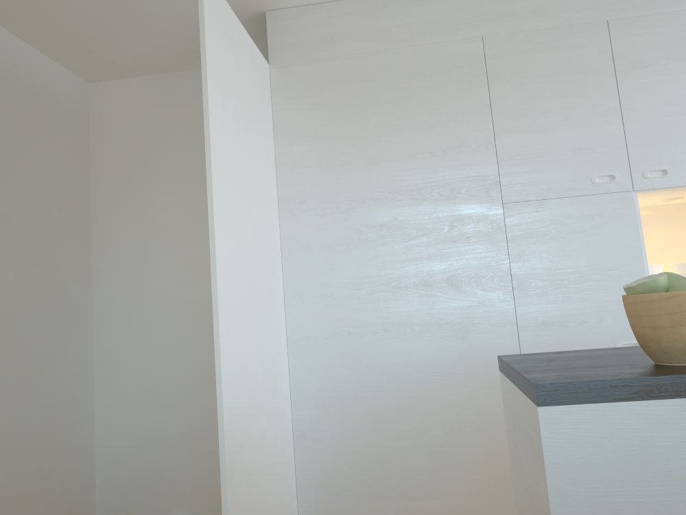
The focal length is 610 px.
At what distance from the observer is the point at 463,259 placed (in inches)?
115

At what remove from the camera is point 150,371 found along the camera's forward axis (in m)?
3.71

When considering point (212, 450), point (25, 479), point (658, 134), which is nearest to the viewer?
point (658, 134)

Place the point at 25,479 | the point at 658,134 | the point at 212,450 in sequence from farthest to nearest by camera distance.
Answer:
the point at 212,450 → the point at 25,479 → the point at 658,134

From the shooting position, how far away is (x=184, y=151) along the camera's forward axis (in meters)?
3.79

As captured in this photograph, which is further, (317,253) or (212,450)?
(212,450)

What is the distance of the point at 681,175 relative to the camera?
2.80 metres

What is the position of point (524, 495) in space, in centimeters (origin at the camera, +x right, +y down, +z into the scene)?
(42, 54, 143)

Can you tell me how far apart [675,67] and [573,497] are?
8.18 feet

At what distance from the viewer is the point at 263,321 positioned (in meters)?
2.61

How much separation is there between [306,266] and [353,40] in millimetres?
1181

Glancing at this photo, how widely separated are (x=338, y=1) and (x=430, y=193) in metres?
1.12

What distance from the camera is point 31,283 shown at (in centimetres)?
322

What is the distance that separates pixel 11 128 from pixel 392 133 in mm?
1982

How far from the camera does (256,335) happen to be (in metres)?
2.48

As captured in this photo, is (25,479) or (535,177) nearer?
(535,177)

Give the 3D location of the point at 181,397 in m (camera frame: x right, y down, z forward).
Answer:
(-0.96, 0.83, 3.68)

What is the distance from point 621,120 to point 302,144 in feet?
5.08

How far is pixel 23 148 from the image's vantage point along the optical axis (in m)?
3.22

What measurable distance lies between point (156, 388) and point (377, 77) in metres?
2.24

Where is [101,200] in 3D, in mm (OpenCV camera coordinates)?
(-1535, -365, 3845)

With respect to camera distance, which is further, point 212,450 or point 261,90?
point 212,450

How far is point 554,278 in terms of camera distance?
2.84 m
